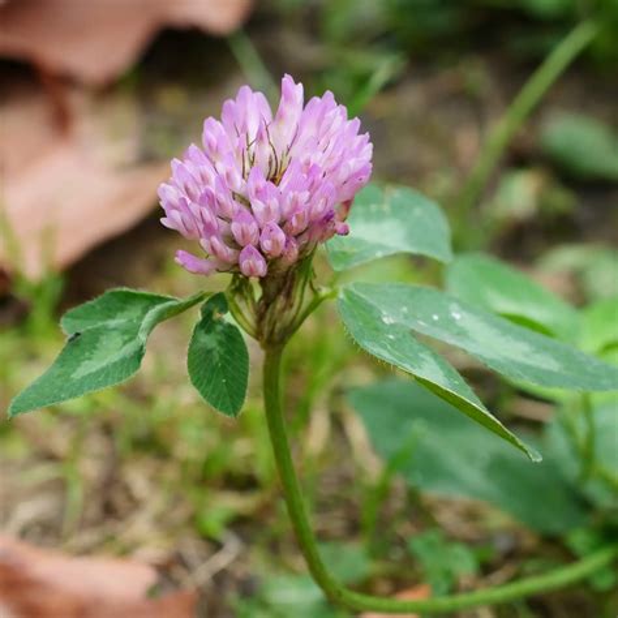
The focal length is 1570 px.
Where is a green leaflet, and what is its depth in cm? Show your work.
Position in the image: (464, 458)
Edges: (350, 395), (584, 523)
Apparent span = √((584 − 350)² + (523 − 395)²) = 267 px
Real span ≈ 4.1 cm
Distance = focal length × real span / apparent span = 1570 × 4.1 / 267 = 24.1 cm
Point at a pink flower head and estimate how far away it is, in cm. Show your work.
Position in the image: (266, 183)
Edges: (177, 253), (357, 120)
Apparent span = √((357 − 177)² + (253 − 120)²) = 224 px
Real span ≈ 2.6 cm
Distance = focal length × real span / apparent span = 1570 × 2.6 / 224 = 18.2 cm
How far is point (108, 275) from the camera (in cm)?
30.2
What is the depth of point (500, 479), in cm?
23.9
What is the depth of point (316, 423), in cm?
26.7
